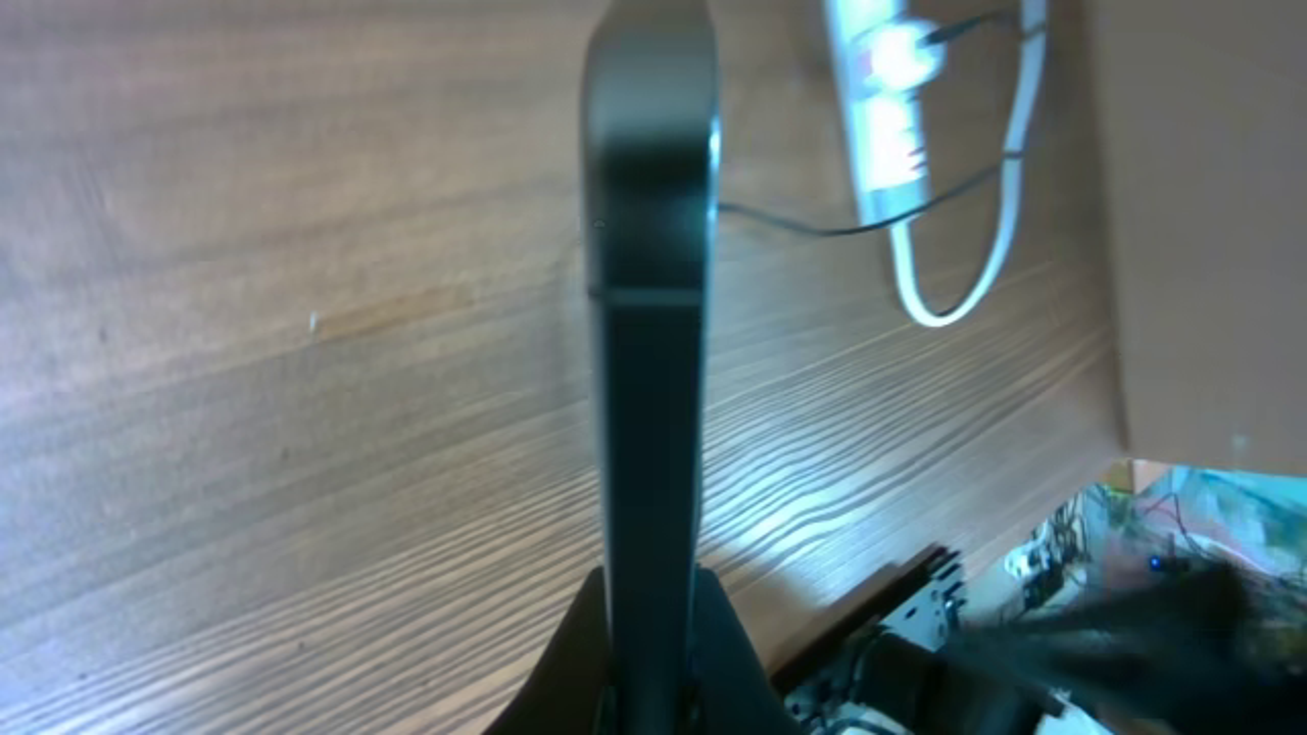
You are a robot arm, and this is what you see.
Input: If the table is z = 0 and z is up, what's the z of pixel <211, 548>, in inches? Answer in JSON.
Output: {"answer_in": 0.0}
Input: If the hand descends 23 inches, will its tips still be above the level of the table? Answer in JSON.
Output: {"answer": false}
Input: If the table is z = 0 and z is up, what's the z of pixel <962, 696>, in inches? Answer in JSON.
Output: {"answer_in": 4.8}
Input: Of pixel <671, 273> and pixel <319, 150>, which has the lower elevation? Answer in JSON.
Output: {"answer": "pixel <319, 150>"}
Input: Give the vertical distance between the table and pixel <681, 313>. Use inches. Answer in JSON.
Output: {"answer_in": 13.4}
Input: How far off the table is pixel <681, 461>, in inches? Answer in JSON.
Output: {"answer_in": 13.2}
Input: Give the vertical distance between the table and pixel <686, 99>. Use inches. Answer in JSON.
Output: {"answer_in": 13.6}
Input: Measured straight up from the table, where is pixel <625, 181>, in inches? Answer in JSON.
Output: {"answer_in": 13.5}
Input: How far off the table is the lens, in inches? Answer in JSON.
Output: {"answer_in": 15.0}
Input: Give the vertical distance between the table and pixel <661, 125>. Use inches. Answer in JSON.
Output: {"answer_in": 13.6}
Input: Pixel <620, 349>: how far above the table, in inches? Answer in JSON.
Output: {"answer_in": 13.3}
